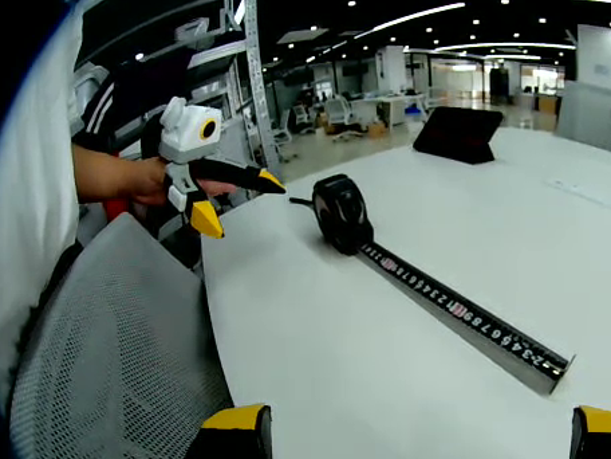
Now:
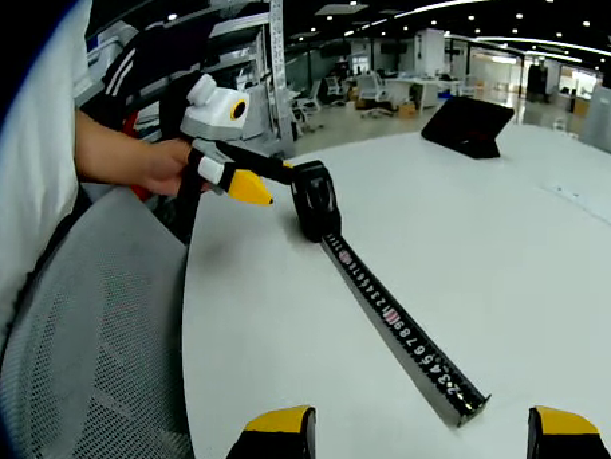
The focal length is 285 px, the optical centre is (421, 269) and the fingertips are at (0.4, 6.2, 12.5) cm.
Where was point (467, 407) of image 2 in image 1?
[555, 373]
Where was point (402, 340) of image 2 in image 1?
[477, 328]
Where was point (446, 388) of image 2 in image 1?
[532, 361]
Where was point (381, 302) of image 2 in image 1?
[442, 299]
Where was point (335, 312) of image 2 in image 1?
[390, 313]
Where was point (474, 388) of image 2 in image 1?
[557, 355]
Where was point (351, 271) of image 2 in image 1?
[400, 276]
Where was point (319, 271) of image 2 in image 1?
[361, 280]
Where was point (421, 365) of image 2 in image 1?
[503, 346]
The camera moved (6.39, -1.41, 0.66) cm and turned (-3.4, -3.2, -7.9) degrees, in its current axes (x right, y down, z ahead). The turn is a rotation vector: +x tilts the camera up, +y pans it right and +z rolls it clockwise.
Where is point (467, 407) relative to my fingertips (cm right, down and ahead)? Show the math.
Same point in image 1: (555, 373)
Lens distortion: too large to triangulate
Estimated depth ≈ 16.7 cm
Right of the camera ≈ 3.0 cm
Down from the camera ≈ 8.9 cm
From the fingertips = (right, down, depth) - fingertips = (3.0, 8.9, 16.7) - (0.4, 6.2, 12.5) = (2.6, 2.7, 4.2) cm
Would closing now pinch that exact spot? no
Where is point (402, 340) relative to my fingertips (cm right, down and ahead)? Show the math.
Same point in image 1: (477, 328)
Lens distortion: small
With the camera's turn undone = (477, 328) rotated by (3.4, 3.2, 7.9) degrees = (485, 319)
Parallax in x = 485 - 402 = 83 px
Pixels from centre = 485 - 421 = 64 px
Depth = (focal length × move right - pixels from centre × move ahead) / parallax = (285 × 6.39 - 64 × 0.66) / 83 = (1821.15 - 42.24) / 83 = 1778.91 / 83 = 21.4 cm
Right of the camera ≈ -1.4 cm
Down from the camera ≈ 5.5 cm
From the fingertips = (right, down, depth) - fingertips = (-1.4, 5.5, 21.4) - (0.4, 6.2, 12.5) = (-1.8, -0.7, 8.9) cm
Would closing now pinch that exact spot? no
